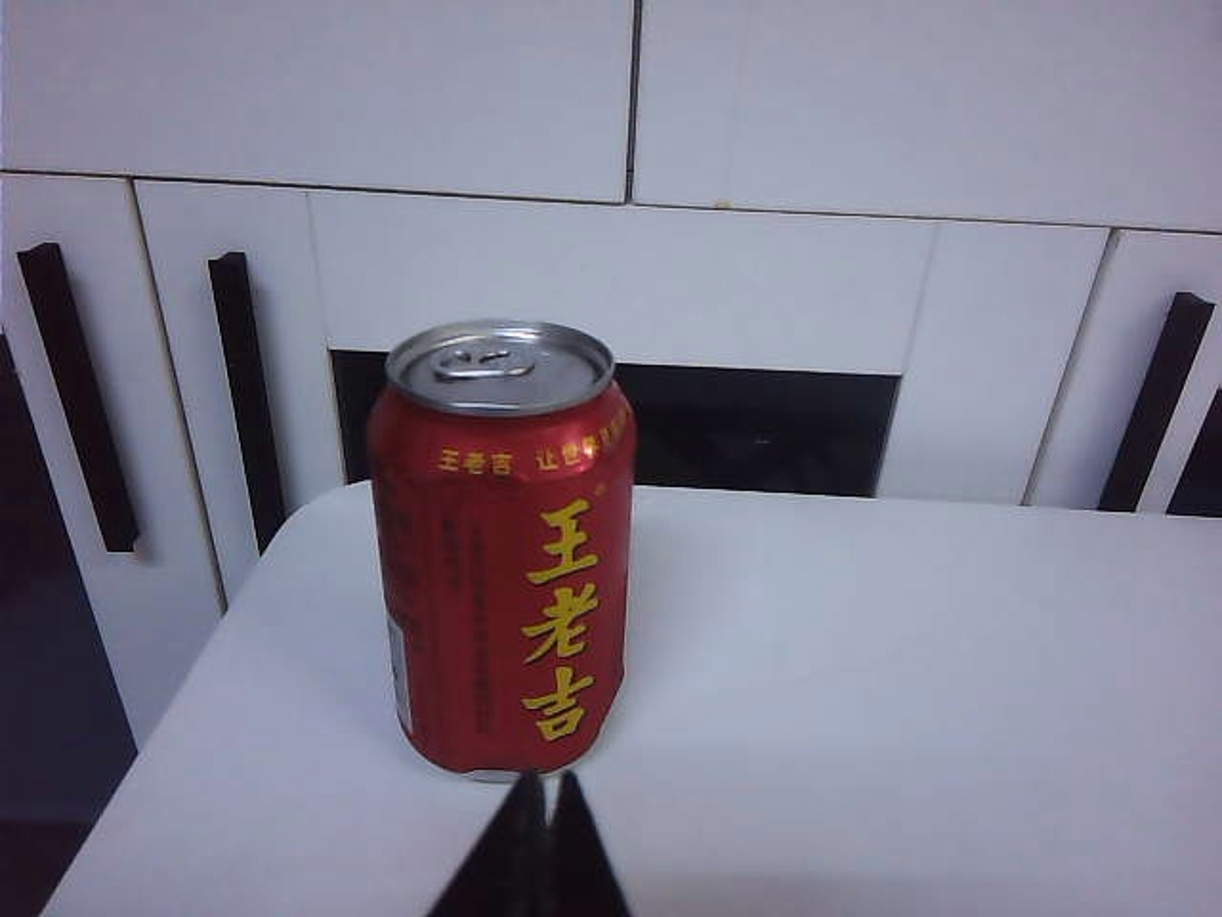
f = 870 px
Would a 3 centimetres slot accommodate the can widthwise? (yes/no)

No.

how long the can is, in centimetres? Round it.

Roughly 12 centimetres.

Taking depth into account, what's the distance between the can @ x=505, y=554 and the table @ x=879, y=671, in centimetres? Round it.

Roughly 15 centimetres.

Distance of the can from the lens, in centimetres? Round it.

Roughly 19 centimetres.

